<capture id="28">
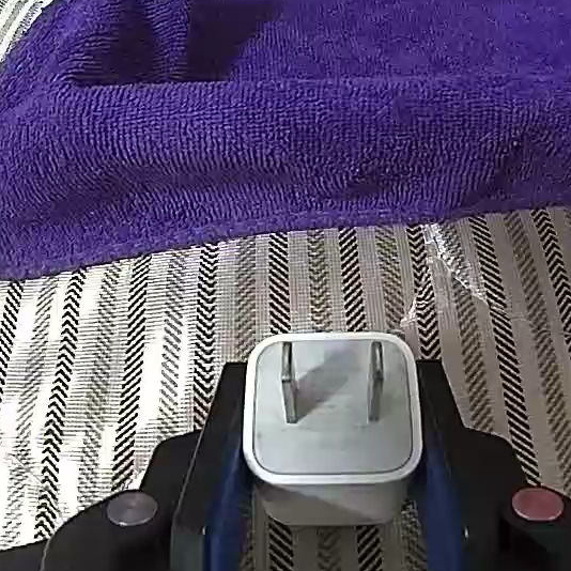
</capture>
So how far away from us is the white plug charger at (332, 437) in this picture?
93 mm
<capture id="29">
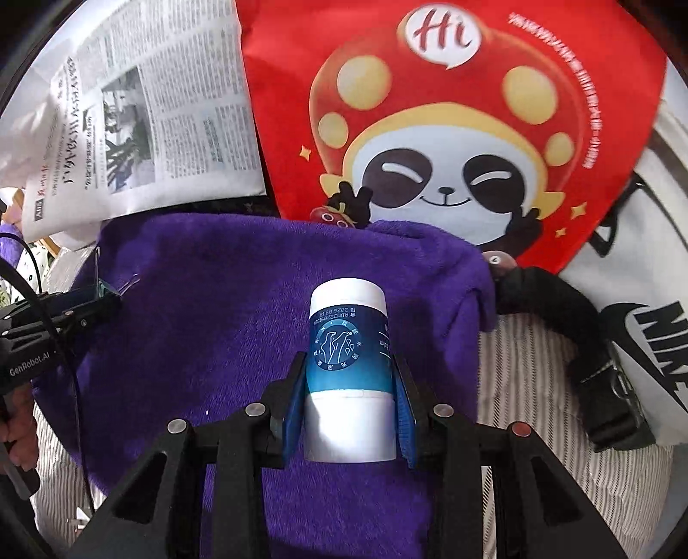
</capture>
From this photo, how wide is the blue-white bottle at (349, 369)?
33 mm
